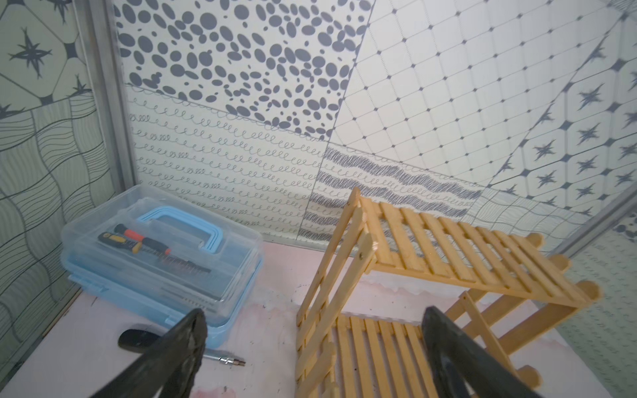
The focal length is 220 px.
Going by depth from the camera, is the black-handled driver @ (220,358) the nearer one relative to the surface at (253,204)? Yes.
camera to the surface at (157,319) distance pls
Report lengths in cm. 34.1 centimetres.
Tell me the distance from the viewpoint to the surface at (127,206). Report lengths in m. 0.379 metres.
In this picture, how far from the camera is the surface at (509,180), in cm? 54.3 centimetres.
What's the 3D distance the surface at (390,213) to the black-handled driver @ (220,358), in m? 0.325 metres.
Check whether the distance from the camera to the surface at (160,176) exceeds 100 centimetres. No.
